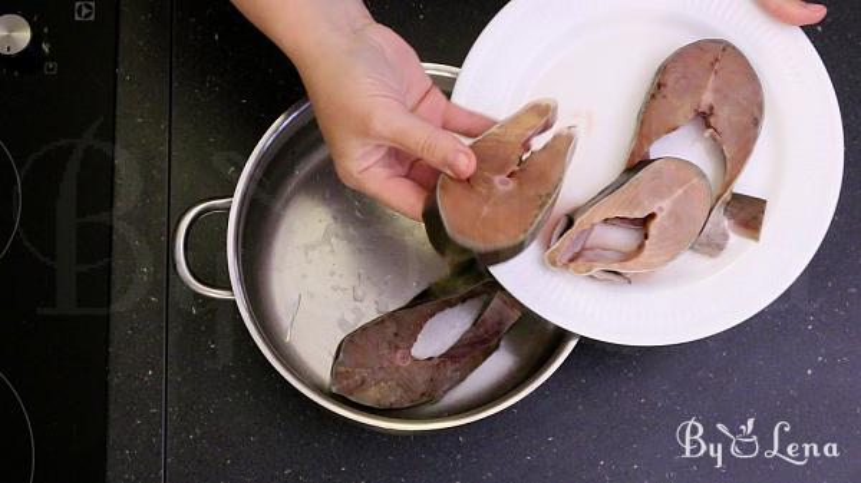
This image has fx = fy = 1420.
Query: What distance separates the pot handle near column 184, row 247 from the stainless steel pot near column 343, row 277?
A. 23 inches B. 8 inches C. 5 inches D. 14 inches
Result: C. 5 inches
Query: Can you tell whether the stainless steel pot near column 343, row 277 is broader than 20 inches?
A. Yes B. No
Result: B. No
Query: narrower than 4 inches, the pot handle near column 184, row 247?
A. No B. Yes
Result: B. Yes
